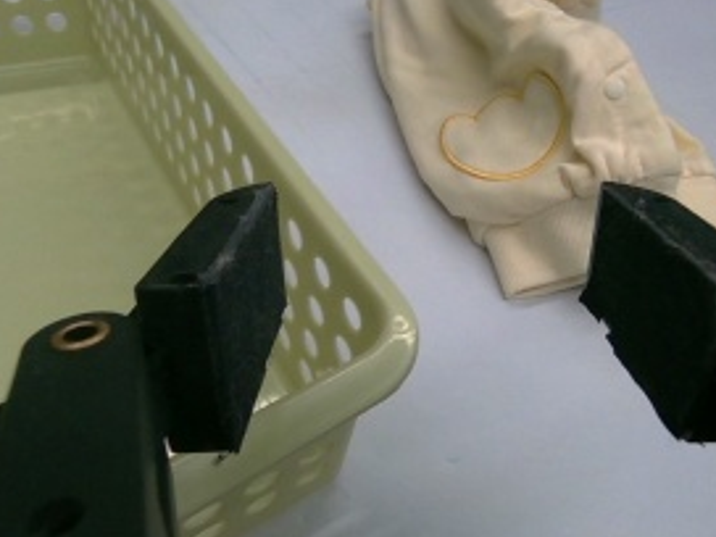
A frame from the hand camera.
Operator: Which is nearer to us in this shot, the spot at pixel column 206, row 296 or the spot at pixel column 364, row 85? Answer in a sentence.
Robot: From the camera's viewpoint, the closer of the spot at pixel column 206, row 296 and the spot at pixel column 364, row 85 is the spot at pixel column 206, row 296.
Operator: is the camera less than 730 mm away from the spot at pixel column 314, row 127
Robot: Yep
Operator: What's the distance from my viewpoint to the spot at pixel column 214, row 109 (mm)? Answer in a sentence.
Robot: The range from the camera to the spot at pixel column 214, row 109 is 182 mm.
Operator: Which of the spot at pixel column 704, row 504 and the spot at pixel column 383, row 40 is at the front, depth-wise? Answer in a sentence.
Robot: Between the spot at pixel column 704, row 504 and the spot at pixel column 383, row 40, the lens is nearest to the spot at pixel column 704, row 504.
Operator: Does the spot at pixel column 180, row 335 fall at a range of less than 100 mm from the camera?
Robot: Yep
